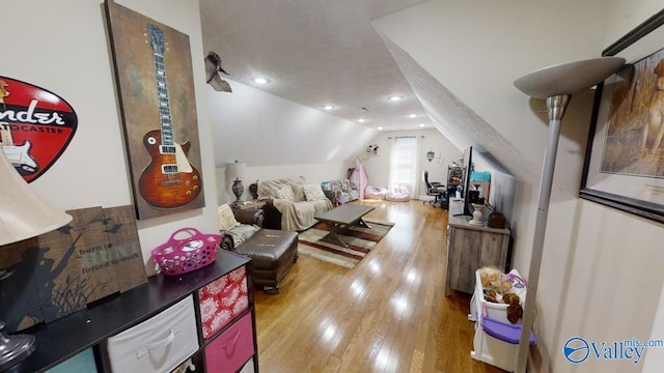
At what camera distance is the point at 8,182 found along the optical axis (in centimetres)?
48

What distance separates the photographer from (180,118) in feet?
3.25

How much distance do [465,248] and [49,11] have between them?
2828 mm

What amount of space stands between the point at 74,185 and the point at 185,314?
604mm

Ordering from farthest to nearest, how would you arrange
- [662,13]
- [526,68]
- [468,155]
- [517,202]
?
[468,155] > [517,202] > [526,68] > [662,13]

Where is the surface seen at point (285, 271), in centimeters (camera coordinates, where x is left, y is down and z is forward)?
(56, 103, 255)

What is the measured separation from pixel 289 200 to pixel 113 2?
3.62 m

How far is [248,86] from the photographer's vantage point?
2670 millimetres

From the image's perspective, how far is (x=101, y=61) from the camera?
0.77m

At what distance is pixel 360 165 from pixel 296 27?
575cm

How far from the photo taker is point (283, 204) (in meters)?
3.79

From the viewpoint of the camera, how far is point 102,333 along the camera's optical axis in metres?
0.63

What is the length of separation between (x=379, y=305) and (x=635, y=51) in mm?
2170

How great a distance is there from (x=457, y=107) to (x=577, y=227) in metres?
0.95

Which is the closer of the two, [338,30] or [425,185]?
[338,30]

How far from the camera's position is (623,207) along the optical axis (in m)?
0.74

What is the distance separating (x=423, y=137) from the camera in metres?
6.50

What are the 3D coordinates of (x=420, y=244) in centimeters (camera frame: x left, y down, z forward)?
(-143, 93, 343)

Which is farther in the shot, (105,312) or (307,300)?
(307,300)

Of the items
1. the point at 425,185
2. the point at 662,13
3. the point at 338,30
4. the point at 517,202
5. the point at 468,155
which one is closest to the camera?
the point at 662,13

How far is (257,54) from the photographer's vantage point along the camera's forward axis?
1844 mm

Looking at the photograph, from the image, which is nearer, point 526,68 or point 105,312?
point 105,312

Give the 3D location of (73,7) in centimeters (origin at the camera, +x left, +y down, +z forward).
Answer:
(86, -60, 71)
